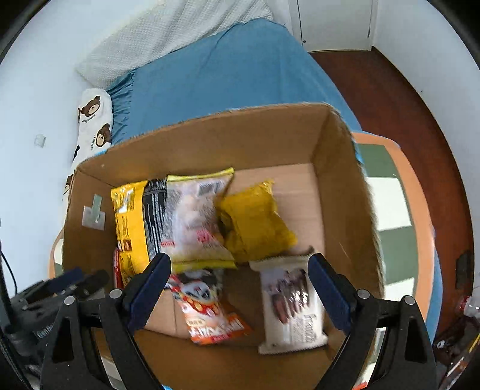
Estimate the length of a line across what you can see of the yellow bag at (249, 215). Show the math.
True size ≈ 7.6 cm
Edges: (240, 192), (266, 257)
Size in pixels = √((266 − 240)² + (257 − 192)²) = 70 px
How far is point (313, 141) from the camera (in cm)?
17.9
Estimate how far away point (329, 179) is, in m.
0.18
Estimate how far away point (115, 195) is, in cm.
23.3
